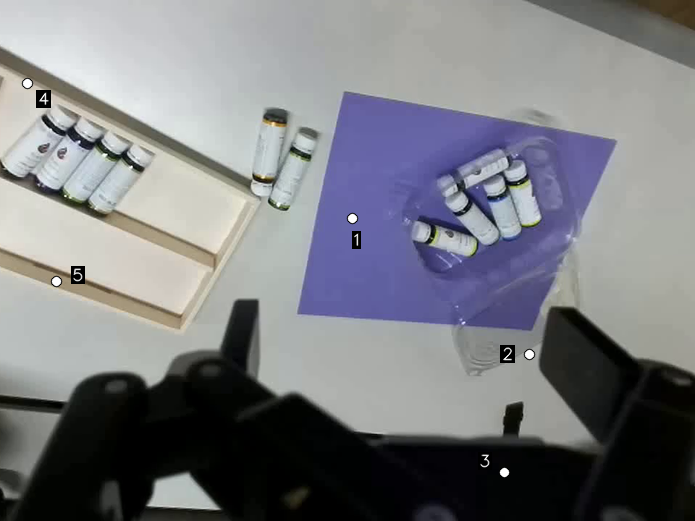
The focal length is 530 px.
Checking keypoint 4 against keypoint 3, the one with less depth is keypoint 3.
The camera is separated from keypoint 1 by 59.3 centimeters.
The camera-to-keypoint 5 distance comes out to 52.0 centimeters.
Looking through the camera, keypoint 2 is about 76.5 centimeters away.
